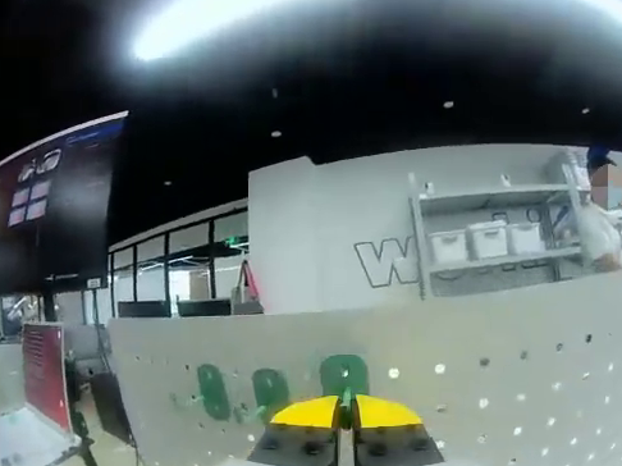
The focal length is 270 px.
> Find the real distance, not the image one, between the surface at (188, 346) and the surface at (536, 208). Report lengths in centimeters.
309.5
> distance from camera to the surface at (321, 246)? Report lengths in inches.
108.9
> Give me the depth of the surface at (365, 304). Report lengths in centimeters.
252.6
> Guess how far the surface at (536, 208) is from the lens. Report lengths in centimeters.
208.4
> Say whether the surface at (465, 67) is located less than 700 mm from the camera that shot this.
Nope
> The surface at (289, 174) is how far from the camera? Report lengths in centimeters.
294.2
